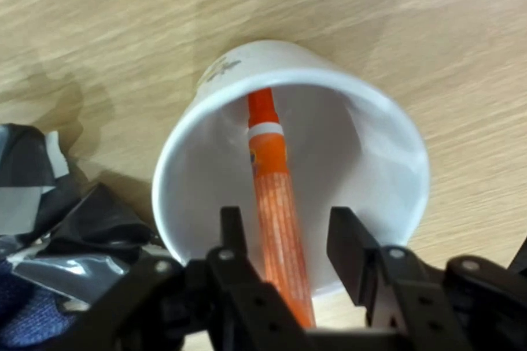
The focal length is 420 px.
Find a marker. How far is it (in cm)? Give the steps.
Pixel: (277, 209)
Endpoints: (258, 213), (294, 207)
Size in the image = sqrt((294 - 258)^2 + (213 - 207)^2) = 36 px
Real size ≈ 1.5 cm
Depth = focal length * real size / size in the image = 420 * 1.5 / 36 = 17.5 cm
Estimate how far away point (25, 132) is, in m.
0.192
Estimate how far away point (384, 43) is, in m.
0.202
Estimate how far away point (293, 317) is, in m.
0.092
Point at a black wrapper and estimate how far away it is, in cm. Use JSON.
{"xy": [29, 204], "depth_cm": 19.5}
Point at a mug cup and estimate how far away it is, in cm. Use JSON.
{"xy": [327, 169], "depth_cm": 20.3}
